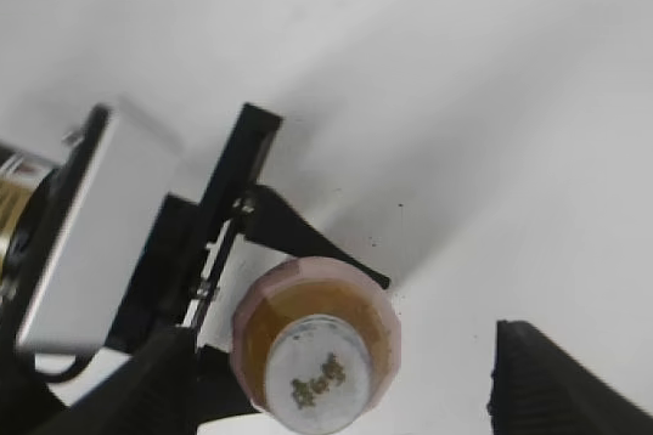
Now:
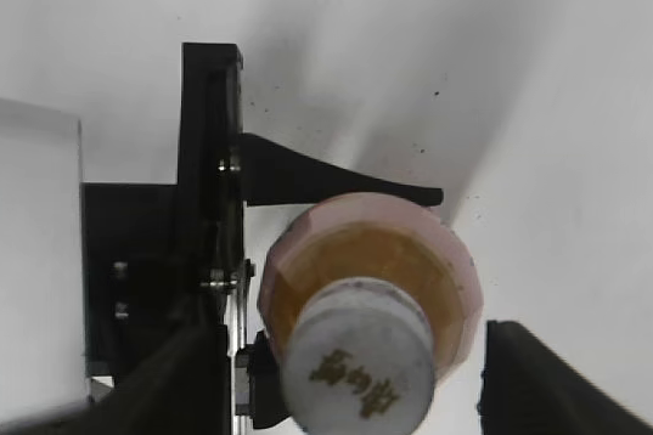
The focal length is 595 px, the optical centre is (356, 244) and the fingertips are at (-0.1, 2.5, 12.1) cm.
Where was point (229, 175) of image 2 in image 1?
[238, 212]
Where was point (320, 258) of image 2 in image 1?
[301, 295]
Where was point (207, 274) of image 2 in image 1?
[197, 281]
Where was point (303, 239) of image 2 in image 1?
[292, 279]
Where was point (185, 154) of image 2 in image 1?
[214, 185]
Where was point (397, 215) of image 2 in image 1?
[362, 284]
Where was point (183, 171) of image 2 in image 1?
[207, 197]
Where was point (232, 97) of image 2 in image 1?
[262, 153]
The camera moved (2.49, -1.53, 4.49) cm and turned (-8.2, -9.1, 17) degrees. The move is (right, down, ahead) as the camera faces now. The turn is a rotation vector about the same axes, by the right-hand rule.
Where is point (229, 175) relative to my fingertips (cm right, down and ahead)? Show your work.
Match in image 1: (238, 212)
Lens distortion: small
Without the rotation = (238, 212) rotated by (8.2, 9.1, -17) degrees = (315, 150)
Shift in x = 315 − 229 = 86 px
Pixels from centre = 315 − 356 = -41 px
Depth = (focal length × move right − pixels from centre × move ahead) / shift = (595 × 2.49 − (-41) × 4.49) / 86 = (1481.55 − (-184.09)) / 86 = 1665.64 / 86 = 19.4 cm
Right of the camera = (x − centre x) × depth / focal length = (229 − 356) × 19.4 / 595 = -4.1 cm
Down from the camera = (y − centre y) × depth / focal length = (175 − 244) × 19.4 / 595 = -2.2 cm
From the fingertips = (right, down, depth) − fingertips = (-4.1, -2.2, 19.4) − (-0.1, 2.5, 12.1) = (-4.0, -4.7, 7.3) cm
Between the fingers? no
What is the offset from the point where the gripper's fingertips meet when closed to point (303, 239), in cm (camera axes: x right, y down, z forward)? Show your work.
Match in image 1: (292, 279)
Lens distortion: small
Without the rotation = (292, 279) rotated by (8.2, 9.1, -17) degrees = (386, 198)
Shift in x = 386 − 303 = 83 px
Pixels from centre = 386 − 356 = 30 px
Depth = (focal length × move right − pixels from centre × move ahead) / shift = (595 × 2.49 − 30 × 4.49) / 83 = (1481.55 − 134.7) / 83 = 1346.85 / 83 = 16.2 cm
Right of the camera = (x − centre x) × depth / focal length = (303 − 356) × 16.2 / 595 = -1.4 cm
Down from the camera = (y − centre y) × depth / focal length = (239 − 244) × 16.2 / 595 = -0.1 cm
From the fingertips = (right, down, depth) − fingertips = (-1.4, -0.1, 16.2) − (-0.1, 2.5, 12.1) = (-1.3, -2.6, 4.1) cm
Between the fingers? no
